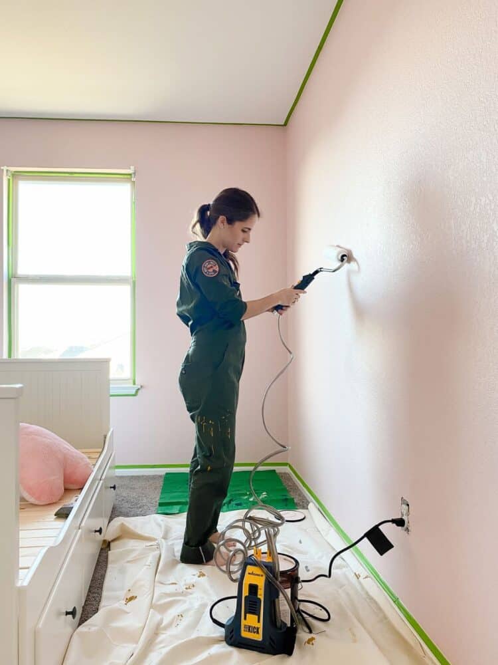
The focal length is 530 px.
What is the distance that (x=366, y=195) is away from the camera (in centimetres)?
189

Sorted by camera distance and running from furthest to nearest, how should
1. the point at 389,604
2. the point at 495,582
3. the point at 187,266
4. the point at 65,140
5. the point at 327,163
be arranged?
the point at 65,140 > the point at 327,163 > the point at 187,266 > the point at 389,604 > the point at 495,582

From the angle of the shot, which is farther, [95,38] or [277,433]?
[277,433]

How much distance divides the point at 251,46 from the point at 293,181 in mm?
865

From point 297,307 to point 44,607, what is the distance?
2.21 meters

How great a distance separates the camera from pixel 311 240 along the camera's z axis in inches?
110

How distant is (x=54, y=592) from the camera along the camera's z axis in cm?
126

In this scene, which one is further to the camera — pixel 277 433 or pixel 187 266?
pixel 277 433

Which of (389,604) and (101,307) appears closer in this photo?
(389,604)

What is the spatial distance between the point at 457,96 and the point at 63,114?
2.80 metres

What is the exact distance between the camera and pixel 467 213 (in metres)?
1.21

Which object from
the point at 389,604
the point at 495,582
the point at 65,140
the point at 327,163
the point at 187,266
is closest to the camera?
the point at 495,582

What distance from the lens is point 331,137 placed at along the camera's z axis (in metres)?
2.39

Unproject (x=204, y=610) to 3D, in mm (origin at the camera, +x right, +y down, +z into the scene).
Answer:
(-134, 845, 1619)

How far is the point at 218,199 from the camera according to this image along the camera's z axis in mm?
1965

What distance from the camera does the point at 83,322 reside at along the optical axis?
3.51 meters

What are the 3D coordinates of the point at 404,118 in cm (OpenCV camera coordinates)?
(46, -63, 157)

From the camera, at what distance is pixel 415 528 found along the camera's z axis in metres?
1.47

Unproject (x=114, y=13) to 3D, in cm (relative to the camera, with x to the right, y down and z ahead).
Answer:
(-59, -140, 233)

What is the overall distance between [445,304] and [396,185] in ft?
1.62

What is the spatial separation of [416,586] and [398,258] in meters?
0.93

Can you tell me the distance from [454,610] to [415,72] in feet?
4.60

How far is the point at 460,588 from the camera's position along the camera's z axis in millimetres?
1234
